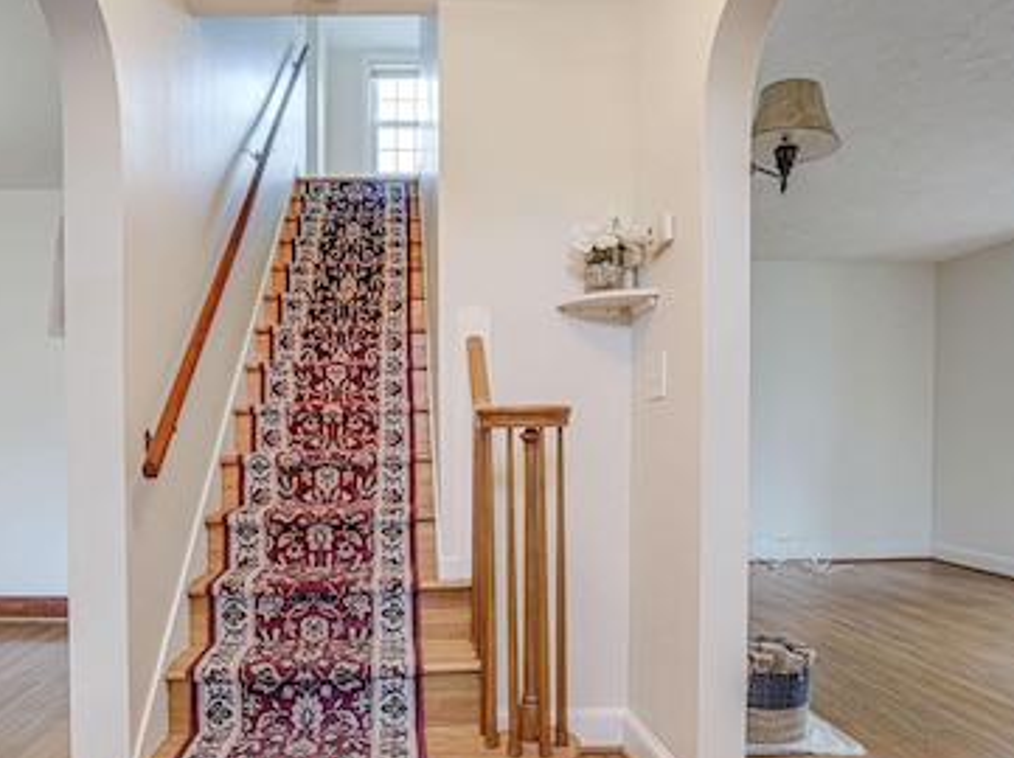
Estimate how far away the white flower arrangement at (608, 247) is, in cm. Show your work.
Opposite edges: (571, 247), (655, 247)
Actual span ~ 25.9 cm
Apparent span = 655 - 571 = 84 px
Focal length ~ 760 px
Distance from the camera = focal length * actual span / apparent span = 760 * 25.9 / 84 = 234.3 cm
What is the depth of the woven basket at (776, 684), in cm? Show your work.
Opposite edges: (781, 637), (779, 746)
Actual span ~ 35.9 cm
Apparent span = sqrt((781 - 779)**2 + (746 - 637)**2) = 109 px
Distance from the camera = focal length * actual span / apparent span = 760 * 35.9 / 109 = 250.3 cm
